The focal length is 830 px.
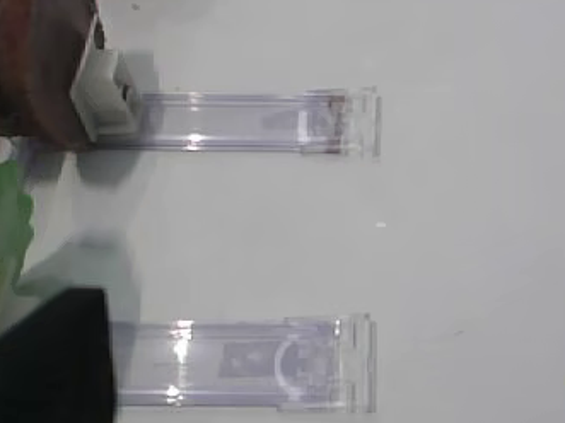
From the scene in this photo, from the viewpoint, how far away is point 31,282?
34.2cm

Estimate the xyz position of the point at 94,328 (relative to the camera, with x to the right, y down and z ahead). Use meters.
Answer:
(-0.025, 0.016, 0.115)

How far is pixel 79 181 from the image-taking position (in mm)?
371

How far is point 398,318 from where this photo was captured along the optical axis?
32.4 cm

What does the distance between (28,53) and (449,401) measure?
7.82 inches

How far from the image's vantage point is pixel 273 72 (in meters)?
0.40

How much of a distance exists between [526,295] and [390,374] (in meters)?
0.06

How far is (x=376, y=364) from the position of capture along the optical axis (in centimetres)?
31.4

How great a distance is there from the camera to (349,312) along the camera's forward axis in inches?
12.85

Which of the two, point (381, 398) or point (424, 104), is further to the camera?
point (424, 104)

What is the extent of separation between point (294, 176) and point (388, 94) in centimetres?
6.5

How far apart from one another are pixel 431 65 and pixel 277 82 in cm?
7.6

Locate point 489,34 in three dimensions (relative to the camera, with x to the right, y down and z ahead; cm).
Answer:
(10.4, -8.9, 40.9)

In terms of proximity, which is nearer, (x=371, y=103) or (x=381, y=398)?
(x=381, y=398)

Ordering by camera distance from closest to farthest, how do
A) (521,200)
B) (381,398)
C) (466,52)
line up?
(381,398) < (521,200) < (466,52)

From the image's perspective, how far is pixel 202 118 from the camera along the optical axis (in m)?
0.39

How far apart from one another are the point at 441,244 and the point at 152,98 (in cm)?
15.4

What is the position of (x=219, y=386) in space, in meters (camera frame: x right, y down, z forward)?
(-0.023, 0.064, 0.314)

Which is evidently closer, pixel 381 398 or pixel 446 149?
pixel 381 398

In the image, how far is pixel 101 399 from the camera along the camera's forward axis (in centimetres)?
12.0

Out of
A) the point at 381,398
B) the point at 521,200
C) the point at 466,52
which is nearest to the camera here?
the point at 381,398

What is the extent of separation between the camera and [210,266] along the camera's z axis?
0.34m

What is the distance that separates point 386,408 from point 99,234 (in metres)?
0.14
